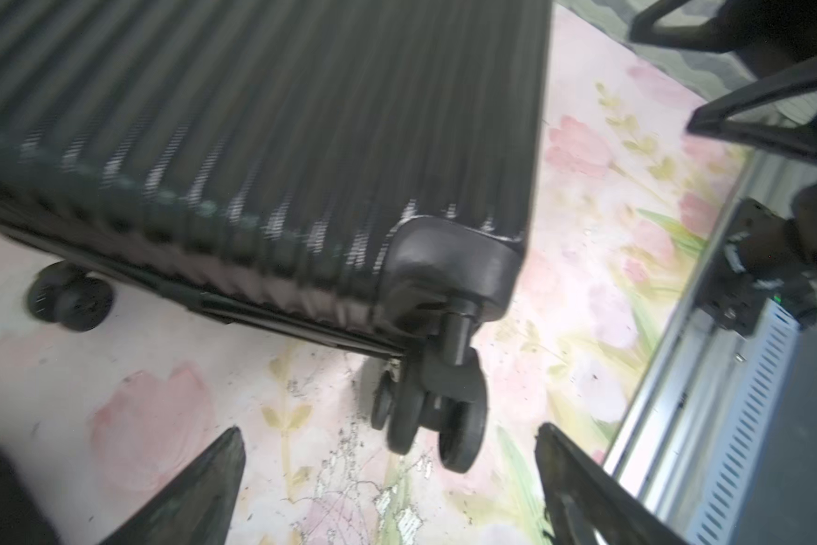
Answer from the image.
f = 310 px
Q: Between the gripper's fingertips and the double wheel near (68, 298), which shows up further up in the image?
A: the double wheel near (68, 298)
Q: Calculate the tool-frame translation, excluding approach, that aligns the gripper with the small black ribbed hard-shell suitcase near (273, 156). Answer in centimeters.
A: 5.7 left, 6.5 up
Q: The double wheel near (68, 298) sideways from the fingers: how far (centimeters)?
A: 31.6 left
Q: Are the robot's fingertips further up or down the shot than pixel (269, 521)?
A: up
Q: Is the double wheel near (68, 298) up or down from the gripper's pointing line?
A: down
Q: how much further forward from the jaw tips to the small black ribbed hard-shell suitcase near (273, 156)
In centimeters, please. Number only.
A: 9.5
